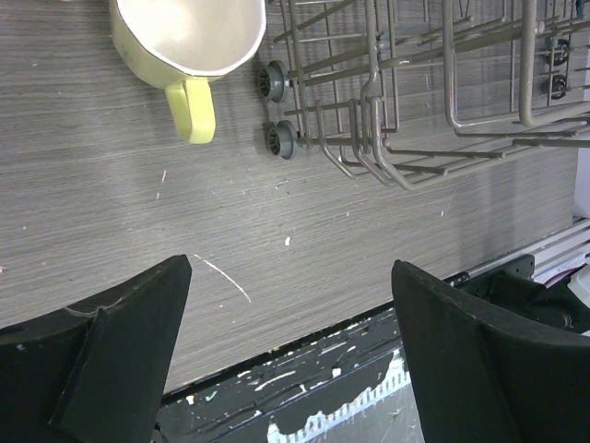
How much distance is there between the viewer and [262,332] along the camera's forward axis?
382 mm

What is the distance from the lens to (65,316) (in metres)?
0.084

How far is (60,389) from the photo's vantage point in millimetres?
67

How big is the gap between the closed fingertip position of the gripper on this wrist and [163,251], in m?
0.204

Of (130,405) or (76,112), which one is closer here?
(130,405)

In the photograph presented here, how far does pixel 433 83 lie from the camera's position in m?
0.438

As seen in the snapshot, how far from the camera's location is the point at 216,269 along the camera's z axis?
345 millimetres

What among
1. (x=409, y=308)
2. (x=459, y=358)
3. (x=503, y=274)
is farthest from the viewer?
(x=503, y=274)

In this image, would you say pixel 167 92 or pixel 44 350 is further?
pixel 167 92

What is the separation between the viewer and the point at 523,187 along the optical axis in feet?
1.860

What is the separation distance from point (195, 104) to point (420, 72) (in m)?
0.314

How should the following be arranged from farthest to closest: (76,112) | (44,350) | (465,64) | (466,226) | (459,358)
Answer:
1. (466,226)
2. (465,64)
3. (76,112)
4. (459,358)
5. (44,350)

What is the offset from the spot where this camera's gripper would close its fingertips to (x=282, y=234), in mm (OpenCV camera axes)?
(-10, -5, 224)

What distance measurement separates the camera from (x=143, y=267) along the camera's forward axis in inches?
12.33

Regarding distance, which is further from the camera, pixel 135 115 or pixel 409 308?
pixel 135 115

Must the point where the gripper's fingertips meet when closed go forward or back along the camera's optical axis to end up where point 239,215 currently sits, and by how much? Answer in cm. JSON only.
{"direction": "forward", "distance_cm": 19.8}

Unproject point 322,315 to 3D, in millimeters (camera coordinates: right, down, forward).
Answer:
(32, 106, 417)

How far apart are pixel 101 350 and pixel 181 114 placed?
0.590 ft

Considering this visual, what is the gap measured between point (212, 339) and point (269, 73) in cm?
25.4

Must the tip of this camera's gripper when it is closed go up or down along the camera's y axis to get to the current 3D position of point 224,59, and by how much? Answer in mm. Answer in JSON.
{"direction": "up", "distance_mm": 118}

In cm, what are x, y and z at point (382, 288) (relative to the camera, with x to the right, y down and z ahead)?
(11.0, 8.2, 45.5)

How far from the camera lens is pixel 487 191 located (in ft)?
1.720

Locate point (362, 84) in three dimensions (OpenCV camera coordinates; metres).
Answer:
(0.073, -0.150, 0.389)

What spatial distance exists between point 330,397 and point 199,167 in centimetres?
31.6

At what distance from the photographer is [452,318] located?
9.3 centimetres

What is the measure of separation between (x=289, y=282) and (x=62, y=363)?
12.76 inches

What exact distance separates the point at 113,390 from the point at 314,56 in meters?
0.342
